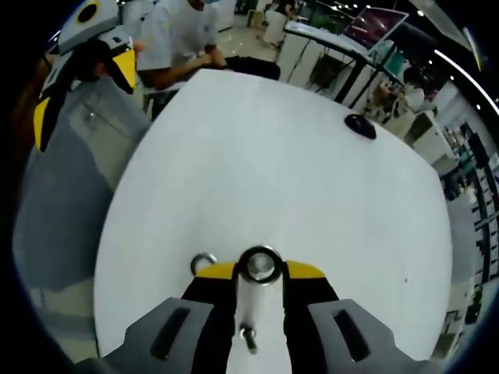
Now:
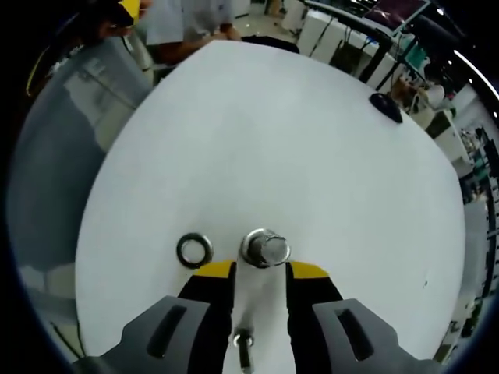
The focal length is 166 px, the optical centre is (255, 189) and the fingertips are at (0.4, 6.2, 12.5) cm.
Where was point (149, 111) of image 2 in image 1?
[151, 146]
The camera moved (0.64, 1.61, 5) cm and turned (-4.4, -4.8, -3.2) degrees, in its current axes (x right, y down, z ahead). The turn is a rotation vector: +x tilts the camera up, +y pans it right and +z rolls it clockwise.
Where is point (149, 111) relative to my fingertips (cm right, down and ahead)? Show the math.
In image 1: (151, 146)
Lens distortion: too large to triangulate
Depth by eye: about 19.1 cm
Right of the camera: about -16.0 cm
Down from the camera: about -11.8 cm
Offset = (right, down, depth) - fingertips = (-16.0, -11.8, 19.1) - (0.4, 6.2, 12.5) = (-16.4, -18.0, 6.6) cm
Between the fingers? no
